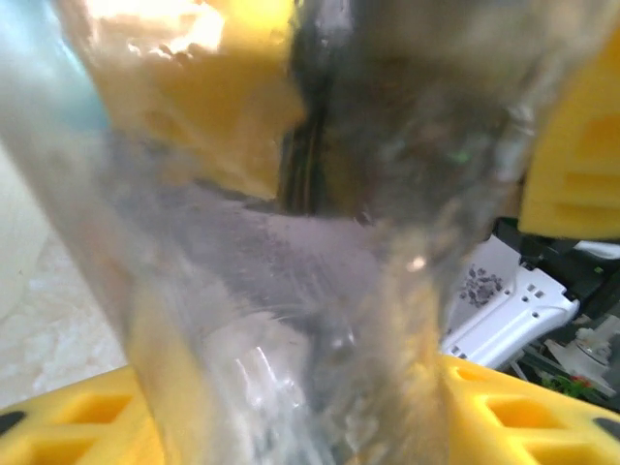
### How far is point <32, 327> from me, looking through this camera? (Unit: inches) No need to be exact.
~16 in

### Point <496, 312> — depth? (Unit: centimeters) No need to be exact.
~39 cm

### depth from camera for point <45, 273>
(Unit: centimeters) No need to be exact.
~49 cm

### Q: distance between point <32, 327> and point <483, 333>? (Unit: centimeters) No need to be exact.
~48 cm

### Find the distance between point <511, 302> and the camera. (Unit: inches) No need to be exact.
~15 in

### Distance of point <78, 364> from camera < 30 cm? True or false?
false

